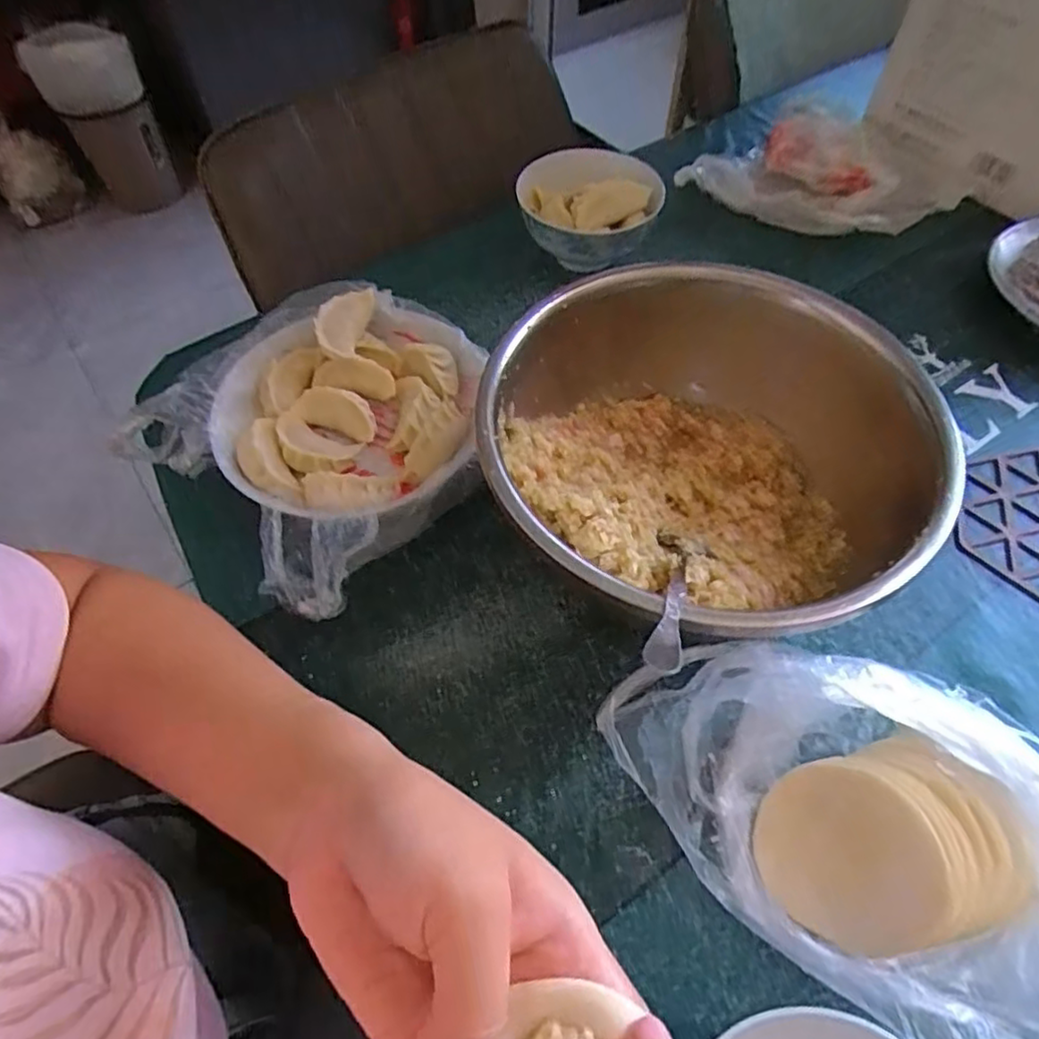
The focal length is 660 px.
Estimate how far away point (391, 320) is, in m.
0.449
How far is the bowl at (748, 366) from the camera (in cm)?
40.1
